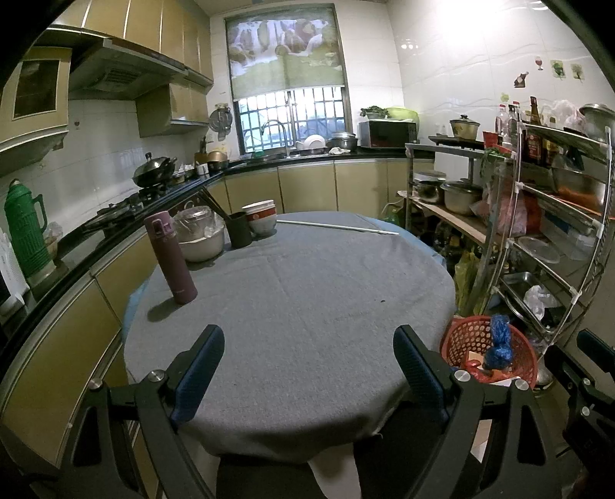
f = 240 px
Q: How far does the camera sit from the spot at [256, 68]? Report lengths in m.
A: 1.726 m
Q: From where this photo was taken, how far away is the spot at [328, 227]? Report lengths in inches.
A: 32.7 in
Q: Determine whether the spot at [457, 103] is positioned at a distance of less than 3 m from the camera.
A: yes
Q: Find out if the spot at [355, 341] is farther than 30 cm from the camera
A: yes
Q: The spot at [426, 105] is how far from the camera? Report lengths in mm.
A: 1492 mm
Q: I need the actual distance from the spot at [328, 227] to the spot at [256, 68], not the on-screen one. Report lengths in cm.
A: 212.6 cm
